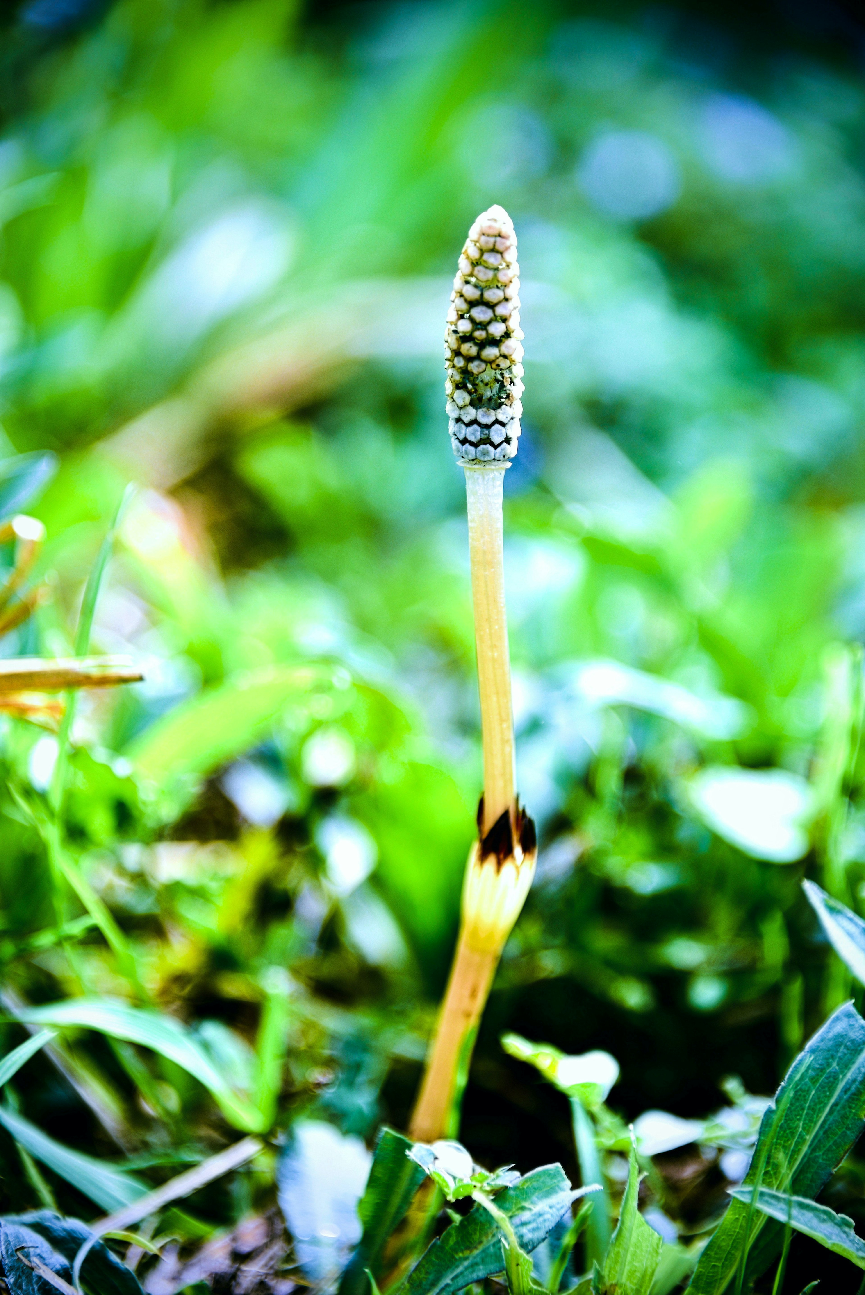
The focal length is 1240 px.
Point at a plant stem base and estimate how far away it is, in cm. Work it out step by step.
Pixel: (453, 1043)
Endpoints: (427, 1141), (479, 949)
Span in pixels = √((479 − 427)² + (1141 − 949)²) = 199 px
Physical span ≈ 2.4 cm
Depth = focal length × physical span ÷ span in pixels = 1240 × 2.4 ÷ 199 = 15.0 cm
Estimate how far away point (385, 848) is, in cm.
19.6
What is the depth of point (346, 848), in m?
0.20
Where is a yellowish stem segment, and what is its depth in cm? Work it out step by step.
Pixel: (497, 801)
Endpoints: (450, 1132), (502, 464)
Span in pixels = √((502 − 450)² + (1132 − 464)²) = 670 px
Physical span ≈ 7.6 cm
Depth = focal length × physical span ÷ span in pixels = 1240 × 7.6 ÷ 670 = 14.1 cm
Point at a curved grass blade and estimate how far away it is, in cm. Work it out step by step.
Pixel: (156, 1040)
Endpoints: (26, 1009), (265, 1120)
Span in pixels = √((265 − 26)² + (1120 − 1009)²) = 264 px
Physical span ≈ 3.4 cm
Depth = focal length × physical span ÷ span in pixels = 1240 × 3.4 ÷ 264 = 16.0 cm
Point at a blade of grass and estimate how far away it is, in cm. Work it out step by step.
Pixel: (82, 652)
Endpoints: (56, 815), (128, 486)
Span in pixels = √((128 − 56)² + (815 − 486)²) = 337 px
Physical span ≈ 4.6 cm
Depth = focal length × physical span ÷ span in pixels = 1240 × 4.6 ÷ 337 = 16.9 cm
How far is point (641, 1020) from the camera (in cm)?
19.0
